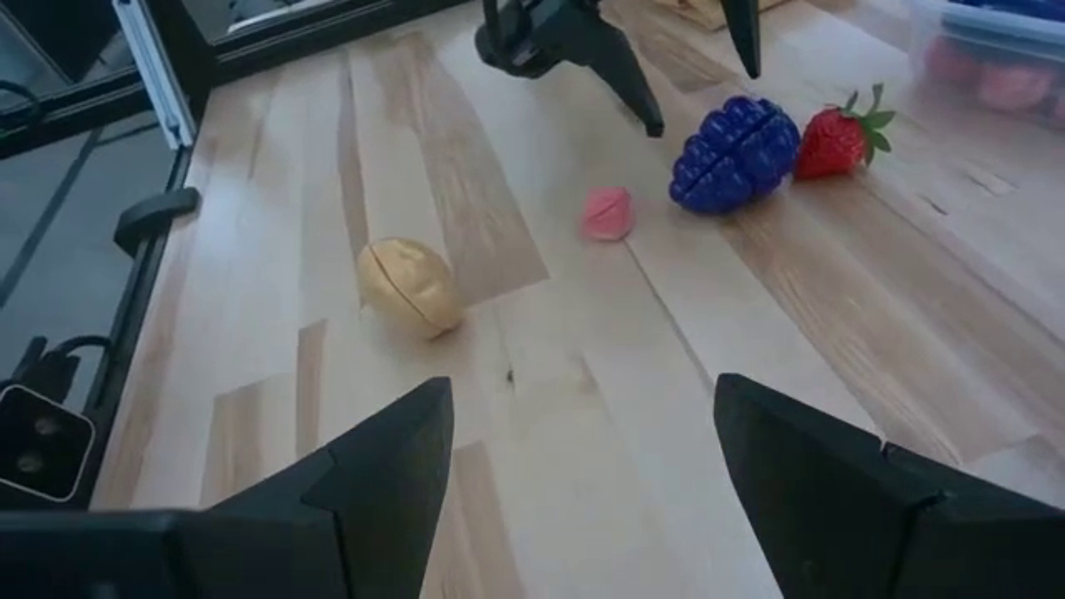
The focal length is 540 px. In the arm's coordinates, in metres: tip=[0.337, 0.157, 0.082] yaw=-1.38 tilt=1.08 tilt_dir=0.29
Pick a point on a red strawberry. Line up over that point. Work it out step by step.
Red strawberry: pixel (839, 142)
Where the gripper would land: (620, 547)
Gap right in the picture: about 0.128 m
Gap up in the picture: about 0.176 m
Picture right, in the arm's axes = (cos(yaw), sin(yaw)) = (cos(-1.38), sin(-1.38)) = (0.190, -0.982)
Picture up, in the arm's axes = (-sin(yaw), cos(yaw)) = (0.982, 0.190)
Move = gap right * picture right + gap up * picture up = 0.128 * (0.190, -0.982) + 0.176 * (0.982, 0.190) = (0.197, -0.092) m
Target = tip + move = (0.337, 0.157) + (0.197, -0.092) = (0.534, 0.065) m
Distance to move = sqrt(0.197^2 + (-0.092)^2) = 0.217 m
Lined up to begin with (within 0.02 m)? 0.217 >= 0.02, so no
